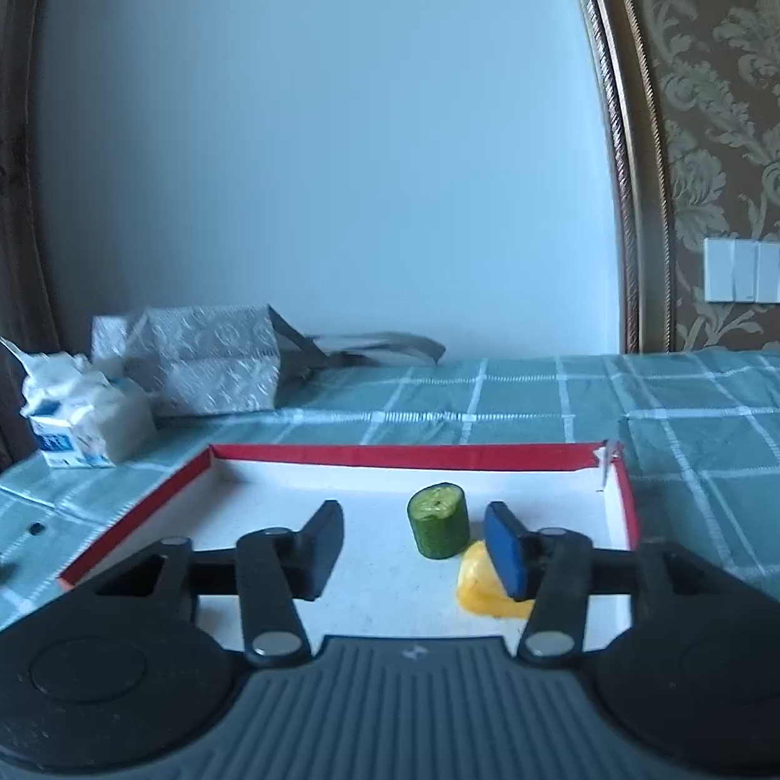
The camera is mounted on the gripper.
Side to side, the width of the cucumber stub at 440,521 is about 32mm.
Comparing the cucumber stub at 440,521 and the box at 404,454, the smaller distance from the camera belongs to the cucumber stub.
distance from the box at 404,454 to the cucumber stub at 440,521 is roughly 89mm
